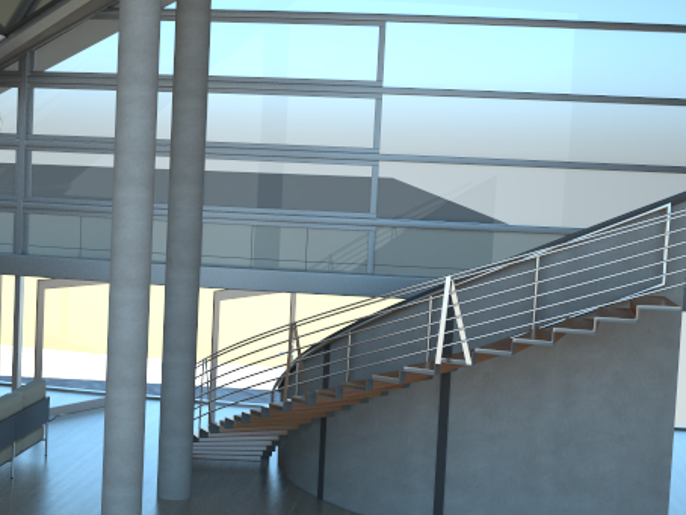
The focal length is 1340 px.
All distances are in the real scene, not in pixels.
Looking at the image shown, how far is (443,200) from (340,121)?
5.72 feet

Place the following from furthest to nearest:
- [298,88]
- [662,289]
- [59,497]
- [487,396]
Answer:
[298,88] > [59,497] > [487,396] > [662,289]

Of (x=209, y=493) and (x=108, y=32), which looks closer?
(x=209, y=493)

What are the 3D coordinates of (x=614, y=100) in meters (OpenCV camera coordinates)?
(3.58, -2.09, 18.25)

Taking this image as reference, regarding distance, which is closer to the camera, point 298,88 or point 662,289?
point 662,289

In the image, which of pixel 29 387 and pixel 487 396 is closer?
pixel 487 396

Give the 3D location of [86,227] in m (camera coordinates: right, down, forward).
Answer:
(-3.60, -0.43, 18.60)

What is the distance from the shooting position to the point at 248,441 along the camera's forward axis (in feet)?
51.8

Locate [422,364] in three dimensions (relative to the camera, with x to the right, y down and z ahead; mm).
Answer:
(737, 1010, 12744)

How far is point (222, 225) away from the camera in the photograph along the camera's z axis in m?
18.4

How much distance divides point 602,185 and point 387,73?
3.24 metres

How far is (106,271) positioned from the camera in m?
18.3

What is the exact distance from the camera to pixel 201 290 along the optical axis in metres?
37.8

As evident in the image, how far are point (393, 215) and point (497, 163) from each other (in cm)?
154

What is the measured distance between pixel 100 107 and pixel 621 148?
711 cm

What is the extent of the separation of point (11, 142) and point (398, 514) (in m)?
8.20

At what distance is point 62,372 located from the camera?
1879cm

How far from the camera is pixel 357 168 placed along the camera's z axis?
18.2 meters

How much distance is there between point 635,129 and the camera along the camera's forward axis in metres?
18.4

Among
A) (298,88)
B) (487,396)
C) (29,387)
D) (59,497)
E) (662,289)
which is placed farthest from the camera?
(298,88)

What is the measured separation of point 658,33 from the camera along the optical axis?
60.0ft

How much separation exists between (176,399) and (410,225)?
16.5ft

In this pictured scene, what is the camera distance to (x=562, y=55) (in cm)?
1822
